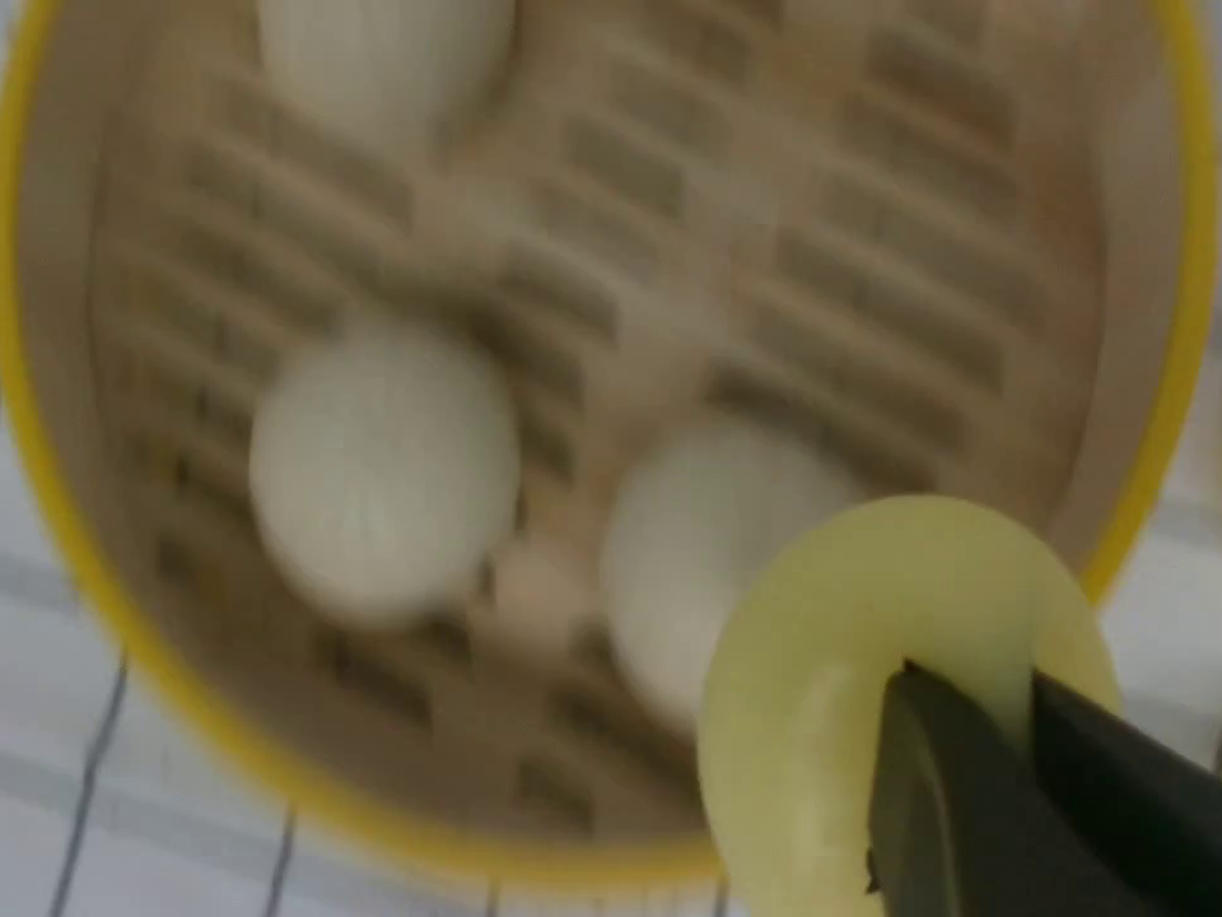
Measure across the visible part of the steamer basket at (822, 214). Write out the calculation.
Physical size ≈ 21.4 cm
Edges: (19, 443), (1172, 443)
Size in pixels = 1172 - 19 = 1153 px
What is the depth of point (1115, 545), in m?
0.200
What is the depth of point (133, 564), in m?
0.239
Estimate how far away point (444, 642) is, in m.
0.247
